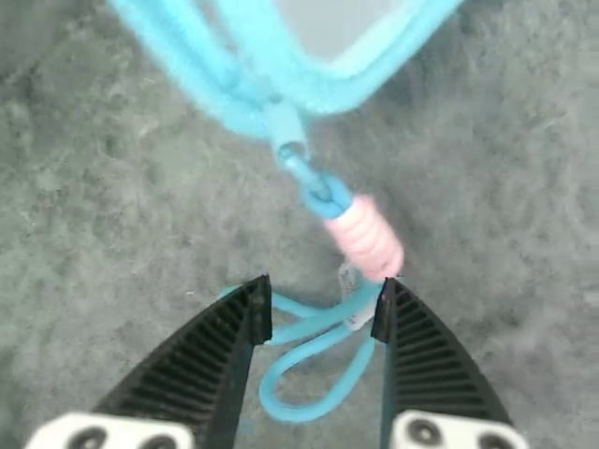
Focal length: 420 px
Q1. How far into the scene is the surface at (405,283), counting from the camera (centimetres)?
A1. Looks like 19.2 centimetres.

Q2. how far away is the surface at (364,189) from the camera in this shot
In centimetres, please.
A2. I'd estimate 18.6 centimetres.

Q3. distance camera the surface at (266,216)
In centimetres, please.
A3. The camera is 18.0 centimetres from the surface at (266,216).

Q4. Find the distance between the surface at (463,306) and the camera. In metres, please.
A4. I'd say 0.196 metres.

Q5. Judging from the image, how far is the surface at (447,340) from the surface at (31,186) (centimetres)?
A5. The distance is about 16.2 centimetres.

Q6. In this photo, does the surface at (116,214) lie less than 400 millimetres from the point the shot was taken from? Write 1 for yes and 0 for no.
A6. 1

